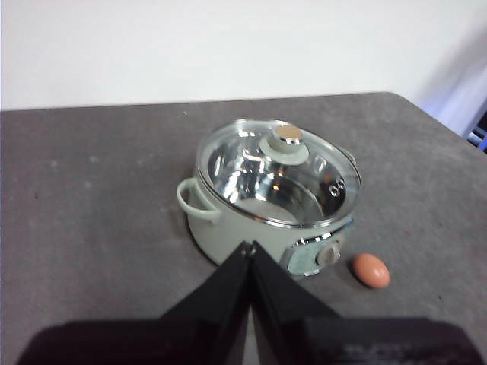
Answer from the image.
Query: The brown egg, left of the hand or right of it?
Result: right
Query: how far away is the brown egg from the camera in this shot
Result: 51.6 cm
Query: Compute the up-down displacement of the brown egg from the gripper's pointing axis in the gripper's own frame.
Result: down: 23.1 cm
